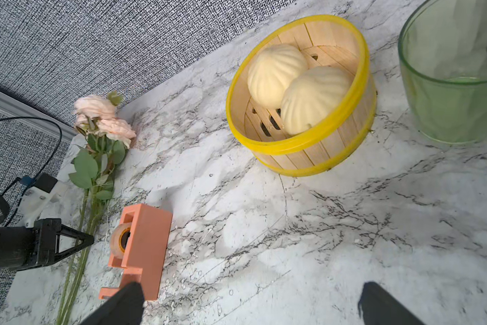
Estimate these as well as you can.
Were the tape roll dragged directly away from the gripper, would it drift left or right in this view?
Options: left | right
left
Answer false or true: in the wrist camera view, the gripper is to the right of the tape roll.
Options: false | true
true
